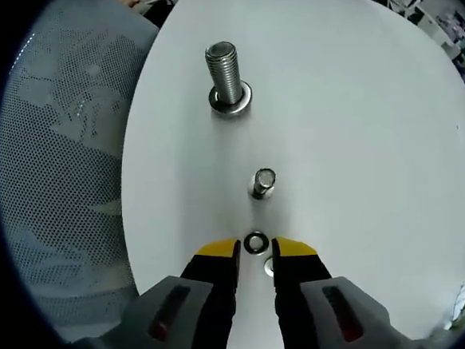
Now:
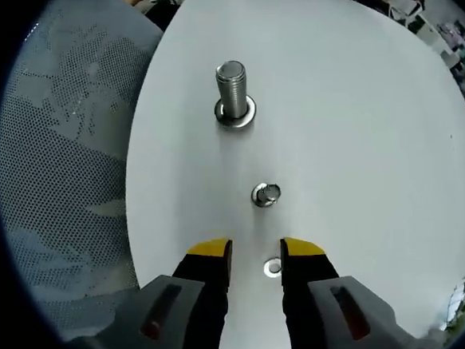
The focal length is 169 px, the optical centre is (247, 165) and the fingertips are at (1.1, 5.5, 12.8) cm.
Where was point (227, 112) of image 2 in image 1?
[221, 96]
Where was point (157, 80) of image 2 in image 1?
[154, 73]
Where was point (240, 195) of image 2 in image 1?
[236, 187]
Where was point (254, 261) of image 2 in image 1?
[254, 259]
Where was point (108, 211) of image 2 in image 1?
[106, 208]
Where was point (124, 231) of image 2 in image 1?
[121, 229]
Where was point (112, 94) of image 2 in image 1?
[113, 95]
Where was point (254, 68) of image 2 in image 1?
[251, 58]
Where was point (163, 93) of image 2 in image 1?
[158, 85]
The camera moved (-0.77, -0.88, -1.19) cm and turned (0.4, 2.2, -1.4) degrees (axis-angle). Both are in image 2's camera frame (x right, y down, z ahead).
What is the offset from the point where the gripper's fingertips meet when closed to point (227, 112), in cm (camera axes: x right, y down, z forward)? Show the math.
Match in image 1: (221, 96)
Lens distortion: too large to triangulate
Depth ≈ 14.3 cm
Right of the camera ≈ -1.7 cm
Down from the camera ≈ -4.7 cm
Offset = (right, down, depth) − fingertips = (-1.7, -4.7, 14.3) − (1.1, 5.5, 12.8) = (-2.8, -10.2, 1.5) cm
Would closing now pinch that exact spot? no
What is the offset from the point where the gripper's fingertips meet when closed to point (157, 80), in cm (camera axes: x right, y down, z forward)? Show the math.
Match in image 1: (154, 73)
Lens distortion: too large to triangulate
Depth ≈ 17.8 cm
Right of the camera ≈ -11.8 cm
Down from the camera ≈ -11.2 cm
Offset = (right, down, depth) − fingertips = (-11.8, -11.2, 17.8) − (1.1, 5.5, 12.8) = (-12.9, -16.7, 5.0) cm
Would closing now pinch that exact spot? no
